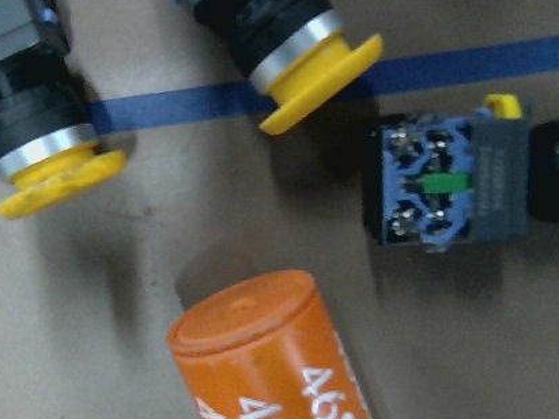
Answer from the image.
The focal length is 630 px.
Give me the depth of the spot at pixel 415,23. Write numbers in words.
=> nineteen centimetres
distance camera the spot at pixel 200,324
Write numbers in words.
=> eighteen centimetres
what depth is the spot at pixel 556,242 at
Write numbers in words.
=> twenty-one centimetres
